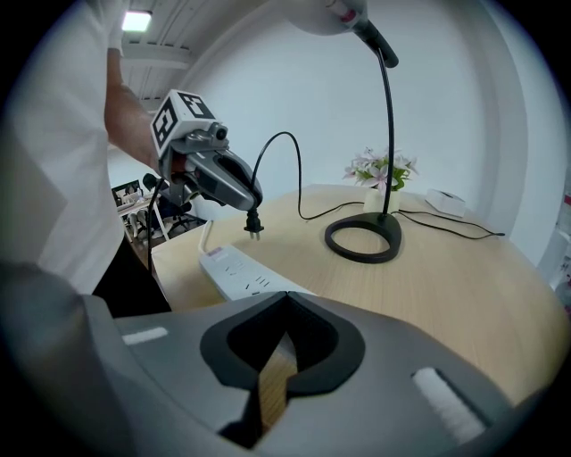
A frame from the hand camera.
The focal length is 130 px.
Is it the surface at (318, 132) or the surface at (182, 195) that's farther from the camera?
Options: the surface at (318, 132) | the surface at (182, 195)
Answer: the surface at (318, 132)
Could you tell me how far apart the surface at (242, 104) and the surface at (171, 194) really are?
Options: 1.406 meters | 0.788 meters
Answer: 1.406 meters
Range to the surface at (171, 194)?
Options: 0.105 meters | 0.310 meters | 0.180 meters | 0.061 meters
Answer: 0.180 meters
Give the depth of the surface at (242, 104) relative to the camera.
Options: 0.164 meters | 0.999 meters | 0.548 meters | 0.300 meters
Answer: 0.999 meters
